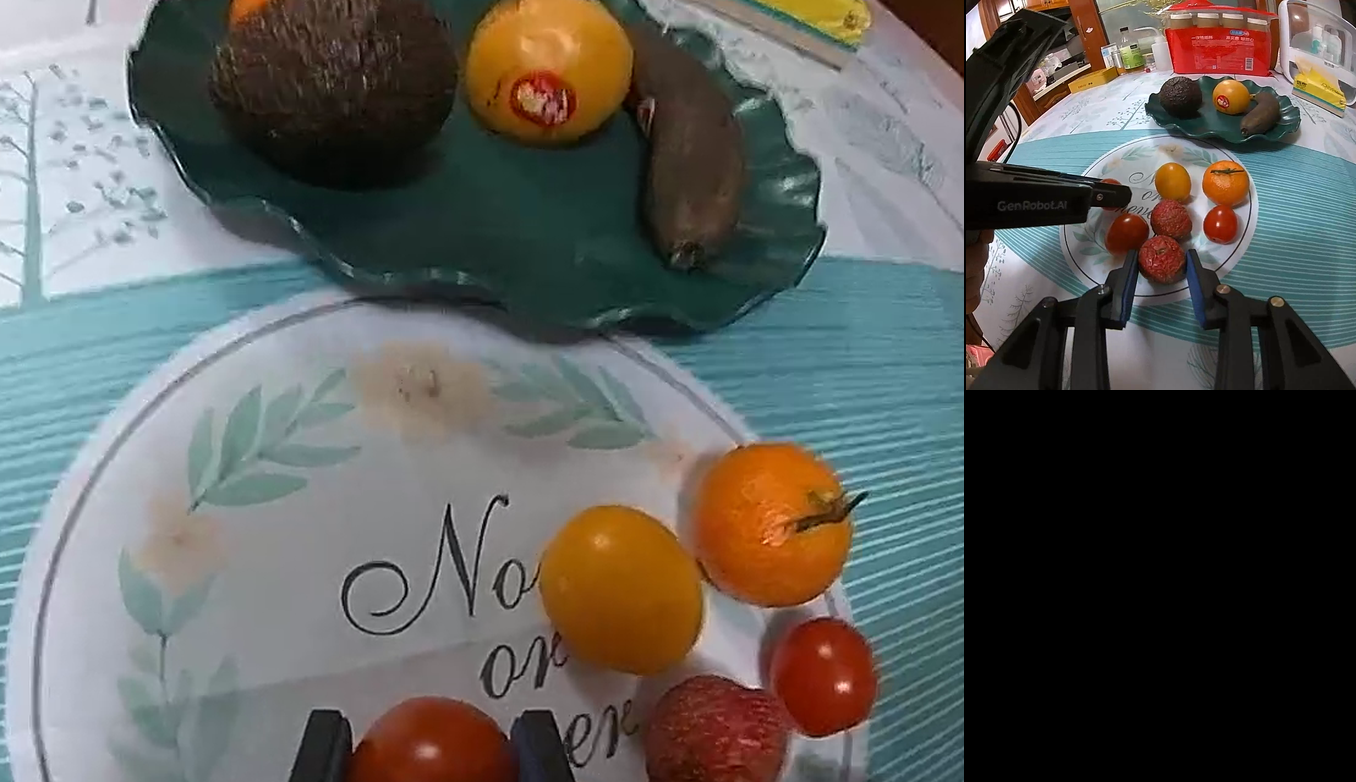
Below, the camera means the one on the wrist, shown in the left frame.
Prompt: How far back from the lens is the tablecloth at (130, 475)? (Unit: inches) Digits only.
Response: 6.0

Prompt: Could you tell me how far apart the tablecloth at (130, 475) and the spot at pixel (675, 285) really are? (Unit: inches) Digits only.
Response: 6.2

Prompt: Under 10 inches from the camera, the spot at pixel (522, 528)? Reply YES or NO.
Response: YES

Prompt: When you look at this picture and think about how far things are from the camera, which would you say is nearer, the spot at pixel (816, 97) or the spot at pixel (214, 193)?
Response: spot at pixel (214, 193)

Prompt: Find the depth of the spot at pixel (784, 386). (Unit: inches) Digits only.
Response: 8.8

Prompt: Depth to the spot at pixel (776, 650), please. (Unit: inches) Digits only.
Response: 6.3

Prompt: Q: distance between the spot at pixel (816, 97) and the spot at pixel (920, 717)? (Unit: inches) Digits only.
Response: 13.1

